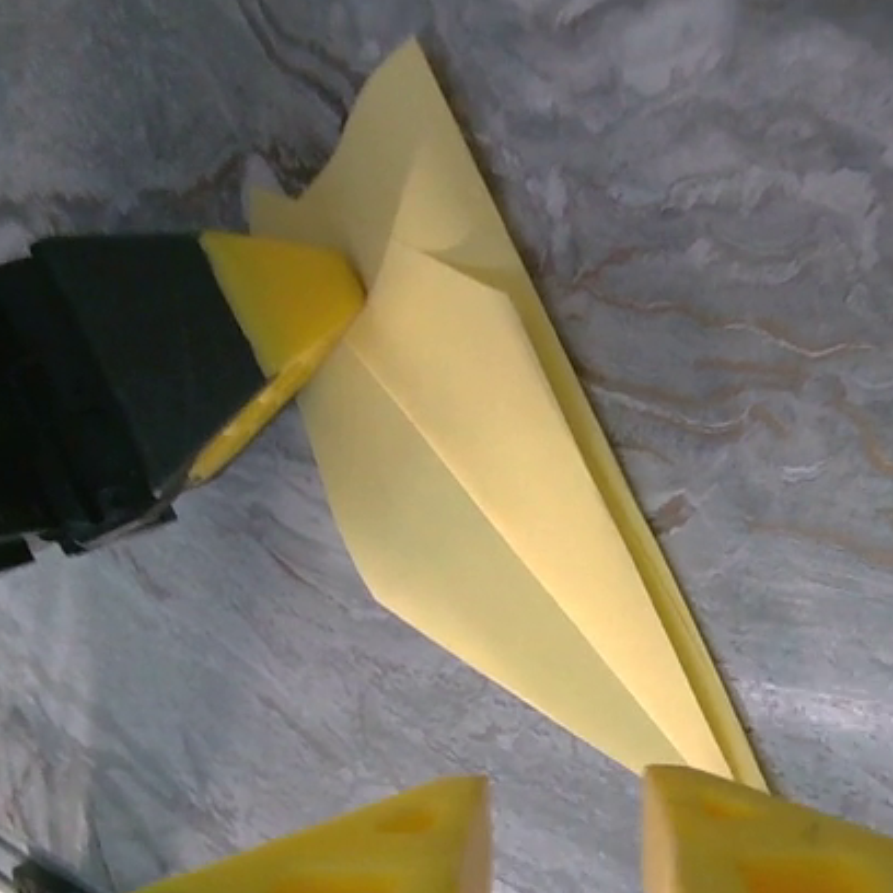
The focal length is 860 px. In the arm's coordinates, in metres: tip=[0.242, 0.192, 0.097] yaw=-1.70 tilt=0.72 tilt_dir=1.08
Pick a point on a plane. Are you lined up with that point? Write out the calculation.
Plane: pixel (493, 445)
Spot straight below the gripper: (855, 605)
Gap right in the picture: about -0.086 m
Gap up in the picture: about 0.023 m
Picture right, in the arm's axes = (cos(yaw), sin(yaw)) = (cos(-1.70), sin(-1.70)) = (-0.129, -0.992)
Picture up, in the arm's axes = (-sin(yaw), cos(yaw)) = (0.992, -0.129)
Move = gap right * picture right + gap up * picture up = -0.086 * (-0.129, -0.992) + 0.023 * (0.992, -0.129) = (0.034, 0.082) m
New position = tip + move = (0.242, 0.192) + (0.034, 0.082) = (0.276, 0.274) m
Length of the move = sqrt(0.034^2 + 0.082^2) = 0.089 m
Lined up (within 0.02 m)? 0.089 >= 0.02, so no
